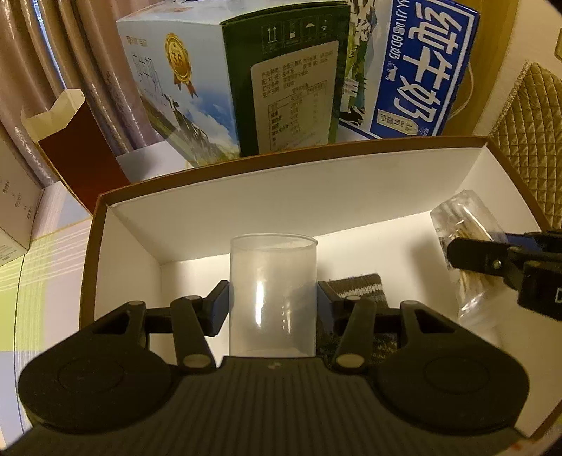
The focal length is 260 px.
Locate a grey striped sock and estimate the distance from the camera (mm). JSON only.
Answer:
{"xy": [365, 288], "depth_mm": 214}

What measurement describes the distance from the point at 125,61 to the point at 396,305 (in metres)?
1.203

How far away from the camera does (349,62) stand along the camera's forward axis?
0.920 ft

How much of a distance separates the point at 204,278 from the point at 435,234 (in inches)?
9.90

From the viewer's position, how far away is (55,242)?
0.892ft

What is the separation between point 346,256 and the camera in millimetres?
249

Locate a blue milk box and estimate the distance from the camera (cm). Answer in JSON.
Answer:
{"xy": [422, 67], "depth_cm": 21.8}

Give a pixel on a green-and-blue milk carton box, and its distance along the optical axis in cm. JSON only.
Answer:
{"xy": [232, 81], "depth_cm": 14.4}

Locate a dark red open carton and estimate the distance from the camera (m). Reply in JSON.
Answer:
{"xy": [77, 147], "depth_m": 0.208}

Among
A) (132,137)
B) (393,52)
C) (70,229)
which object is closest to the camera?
(393,52)

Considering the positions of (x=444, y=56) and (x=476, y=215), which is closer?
(x=476, y=215)

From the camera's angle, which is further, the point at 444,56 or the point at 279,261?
the point at 444,56

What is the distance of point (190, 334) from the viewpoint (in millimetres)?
72

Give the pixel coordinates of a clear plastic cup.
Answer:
(273, 295)

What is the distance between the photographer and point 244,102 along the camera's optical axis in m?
0.162

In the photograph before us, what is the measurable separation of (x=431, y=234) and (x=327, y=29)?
23.3cm

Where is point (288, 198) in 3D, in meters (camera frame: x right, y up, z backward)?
(0.011, 0.019, -0.201)

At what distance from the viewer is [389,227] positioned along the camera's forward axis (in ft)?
0.861

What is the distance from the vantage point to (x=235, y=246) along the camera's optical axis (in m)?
0.143

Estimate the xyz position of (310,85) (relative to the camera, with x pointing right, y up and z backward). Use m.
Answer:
(0.030, 0.113, -0.193)

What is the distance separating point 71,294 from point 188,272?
0.528 ft

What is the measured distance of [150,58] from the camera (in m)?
0.211
